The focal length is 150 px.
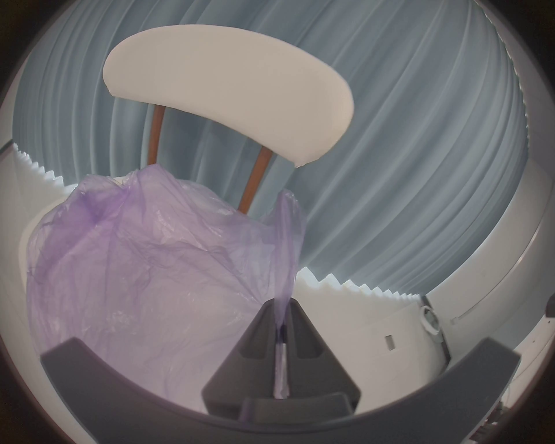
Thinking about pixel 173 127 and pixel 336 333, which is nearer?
pixel 173 127

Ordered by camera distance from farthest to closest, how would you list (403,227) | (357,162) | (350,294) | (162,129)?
1. (350,294)
2. (403,227)
3. (357,162)
4. (162,129)

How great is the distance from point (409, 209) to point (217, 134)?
2.972ft

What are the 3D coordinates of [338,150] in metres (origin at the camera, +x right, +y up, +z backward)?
(0.188, 0.222, -0.414)

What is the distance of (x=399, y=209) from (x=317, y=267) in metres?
0.551

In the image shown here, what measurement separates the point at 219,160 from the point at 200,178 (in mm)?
84

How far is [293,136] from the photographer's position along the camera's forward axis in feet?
0.606

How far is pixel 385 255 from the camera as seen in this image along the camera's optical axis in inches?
32.38

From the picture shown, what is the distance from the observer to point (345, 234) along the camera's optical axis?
72.1cm

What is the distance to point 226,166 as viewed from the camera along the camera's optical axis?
0.490 m

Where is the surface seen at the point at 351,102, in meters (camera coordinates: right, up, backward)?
(0.094, 0.151, -0.146)

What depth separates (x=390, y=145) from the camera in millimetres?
401

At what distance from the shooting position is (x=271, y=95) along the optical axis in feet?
0.538

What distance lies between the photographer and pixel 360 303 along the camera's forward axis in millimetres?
937

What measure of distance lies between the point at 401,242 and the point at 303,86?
98.7 centimetres

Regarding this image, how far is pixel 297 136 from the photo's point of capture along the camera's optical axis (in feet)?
0.602

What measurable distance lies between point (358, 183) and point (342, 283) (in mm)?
743

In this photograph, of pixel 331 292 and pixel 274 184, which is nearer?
pixel 274 184

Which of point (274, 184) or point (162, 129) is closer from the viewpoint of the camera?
point (162, 129)

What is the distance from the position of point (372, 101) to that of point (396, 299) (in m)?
1.735

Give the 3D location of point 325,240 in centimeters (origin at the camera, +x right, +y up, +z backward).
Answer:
(21.9, -8.4, -65.7)

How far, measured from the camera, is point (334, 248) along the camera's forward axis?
0.777 meters

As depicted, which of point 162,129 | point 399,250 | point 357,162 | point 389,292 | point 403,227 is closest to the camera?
point 162,129
